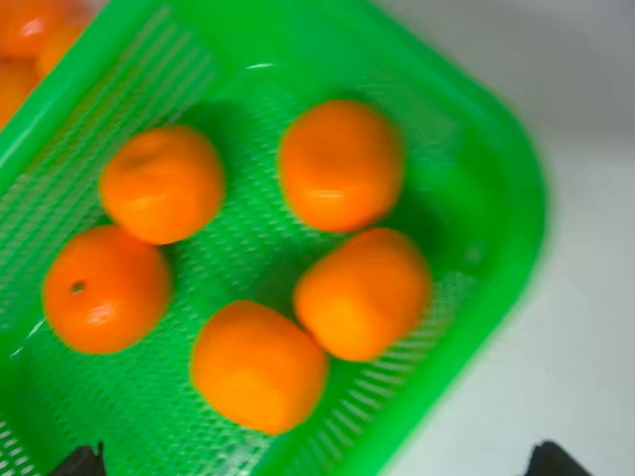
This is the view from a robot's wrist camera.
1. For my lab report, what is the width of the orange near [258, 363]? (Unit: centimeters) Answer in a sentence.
The orange near [258, 363] has a width of 7.6 centimetres.
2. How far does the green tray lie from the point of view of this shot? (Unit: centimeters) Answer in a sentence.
The green tray is at a depth of 32.4 centimetres.
